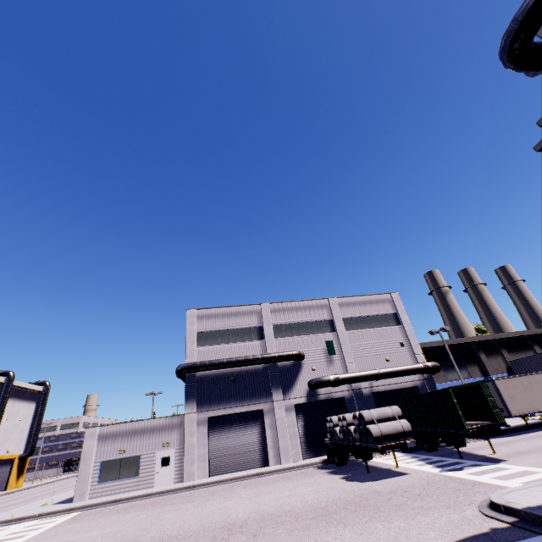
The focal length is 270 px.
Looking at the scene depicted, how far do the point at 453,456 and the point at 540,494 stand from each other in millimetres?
10287

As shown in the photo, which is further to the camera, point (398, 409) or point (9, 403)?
point (9, 403)

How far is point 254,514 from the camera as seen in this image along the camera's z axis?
37.6 feet

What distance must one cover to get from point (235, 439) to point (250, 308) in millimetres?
12445

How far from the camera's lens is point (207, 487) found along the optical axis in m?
19.6

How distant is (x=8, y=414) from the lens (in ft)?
147

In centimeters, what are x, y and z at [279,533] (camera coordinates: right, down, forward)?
(30, 870, 899)

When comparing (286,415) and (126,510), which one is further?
(286,415)

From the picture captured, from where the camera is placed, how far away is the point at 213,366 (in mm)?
25578

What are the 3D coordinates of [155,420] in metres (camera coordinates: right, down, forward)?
(-10.15, 13.13, 23.80)

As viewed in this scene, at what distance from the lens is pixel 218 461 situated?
2305 cm

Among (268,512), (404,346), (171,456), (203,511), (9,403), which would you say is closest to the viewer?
(268,512)

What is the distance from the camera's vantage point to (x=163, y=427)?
23594mm

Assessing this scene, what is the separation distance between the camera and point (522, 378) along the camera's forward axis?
22375mm

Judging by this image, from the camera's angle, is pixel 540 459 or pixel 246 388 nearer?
pixel 540 459

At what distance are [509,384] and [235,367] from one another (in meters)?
23.4

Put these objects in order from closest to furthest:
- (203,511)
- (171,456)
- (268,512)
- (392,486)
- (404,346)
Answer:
(268,512) → (392,486) → (203,511) → (171,456) → (404,346)

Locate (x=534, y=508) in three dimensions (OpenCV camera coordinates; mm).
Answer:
(6844, 6163, 7031)

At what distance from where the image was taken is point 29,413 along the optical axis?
49.5 m

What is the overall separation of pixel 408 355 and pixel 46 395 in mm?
63568

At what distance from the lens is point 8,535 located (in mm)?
14703

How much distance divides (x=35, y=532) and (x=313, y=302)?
26.5 metres

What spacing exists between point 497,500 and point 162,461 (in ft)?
76.1
